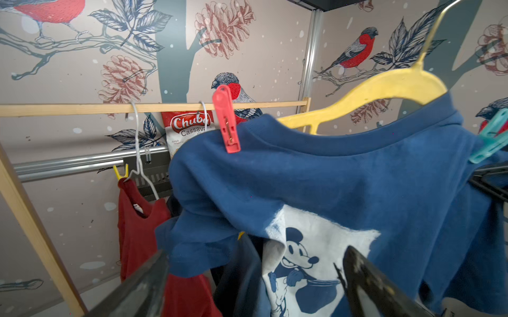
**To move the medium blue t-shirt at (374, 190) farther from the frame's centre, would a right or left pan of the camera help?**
left

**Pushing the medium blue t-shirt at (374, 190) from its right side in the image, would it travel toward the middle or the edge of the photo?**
the middle

